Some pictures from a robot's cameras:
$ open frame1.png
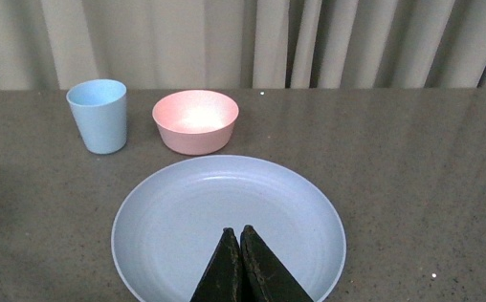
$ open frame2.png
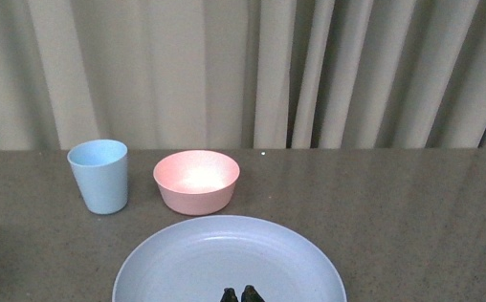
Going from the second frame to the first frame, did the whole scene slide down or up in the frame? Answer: up
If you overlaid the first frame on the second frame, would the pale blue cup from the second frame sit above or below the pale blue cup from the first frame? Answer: below
